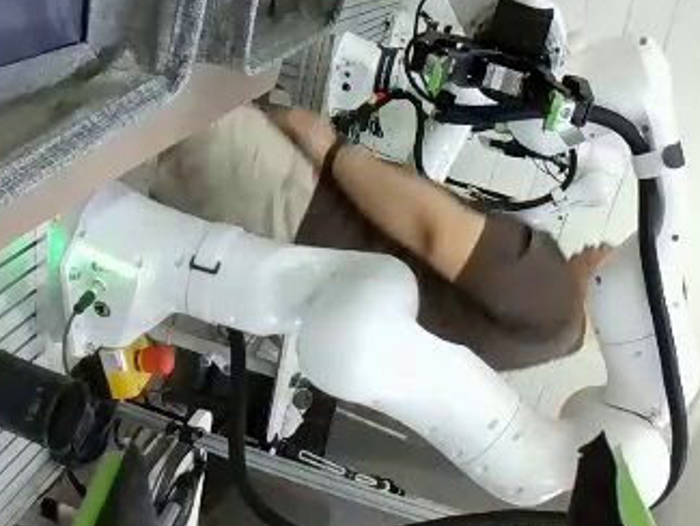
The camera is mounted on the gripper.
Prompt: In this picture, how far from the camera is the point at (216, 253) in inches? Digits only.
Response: 33.4

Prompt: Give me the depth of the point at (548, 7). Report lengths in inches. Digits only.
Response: 25.6

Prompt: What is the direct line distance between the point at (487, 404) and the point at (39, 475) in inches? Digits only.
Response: 22.8

